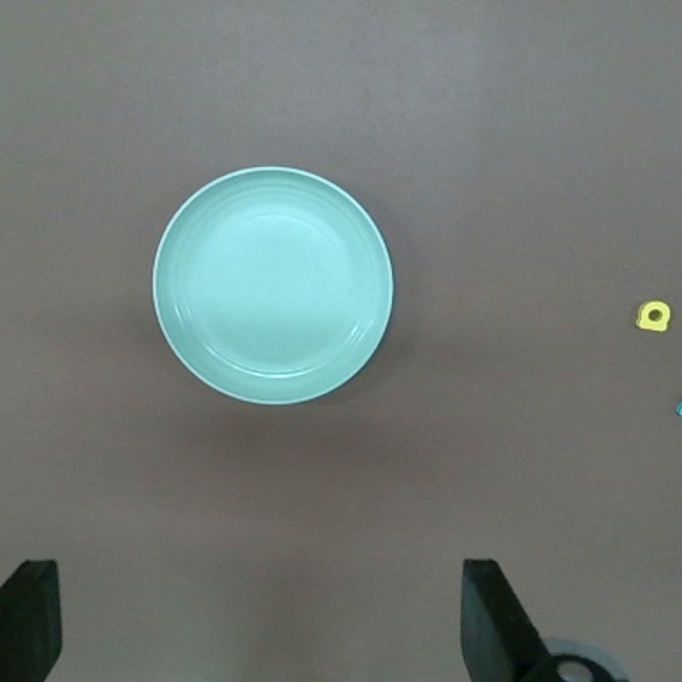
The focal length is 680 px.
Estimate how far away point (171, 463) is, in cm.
62.6
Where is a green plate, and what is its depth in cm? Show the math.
Location: (271, 275)
Endpoints: (153, 285), (392, 285)
Apparent size = 392 − 153 = 239 px
Physical size ≈ 19.8 cm
Depth = focal length × physical size / apparent size = 680 × 19.8 / 239 = 56.3 cm
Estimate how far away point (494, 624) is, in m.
0.122
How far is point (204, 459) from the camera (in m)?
0.623
